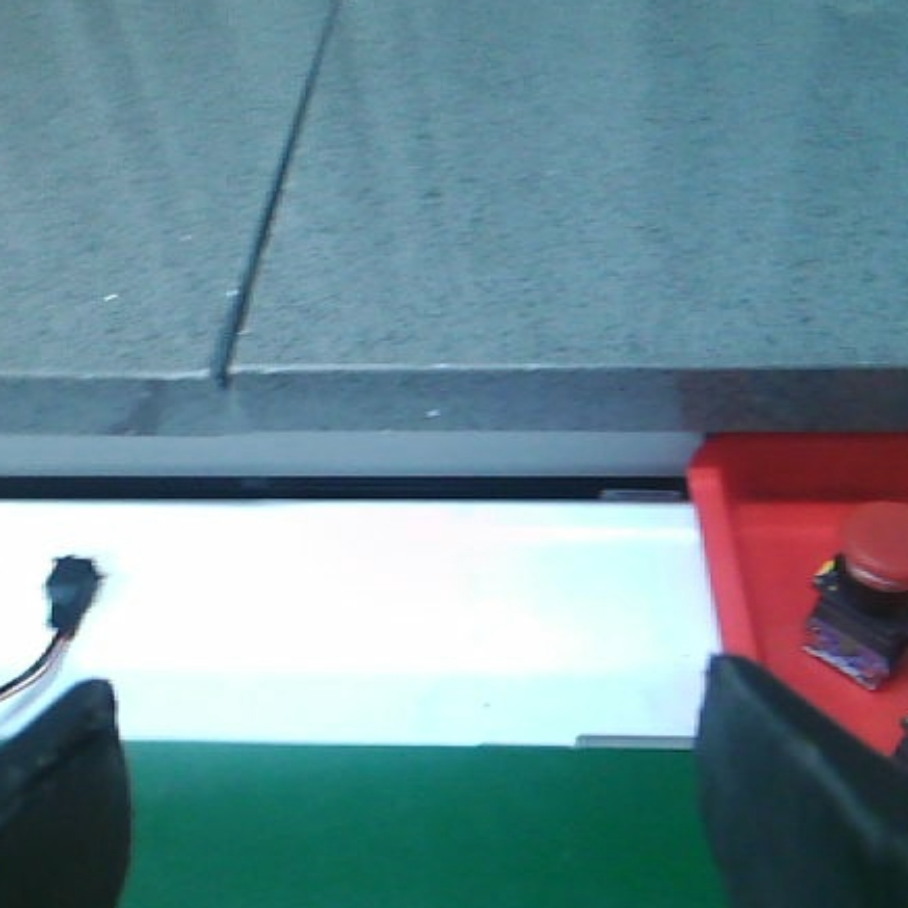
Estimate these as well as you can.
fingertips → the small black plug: 15.7in
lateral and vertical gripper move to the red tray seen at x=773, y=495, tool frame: right 6.8in / down 4.5in
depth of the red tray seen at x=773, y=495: 19.3in
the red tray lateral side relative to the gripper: right
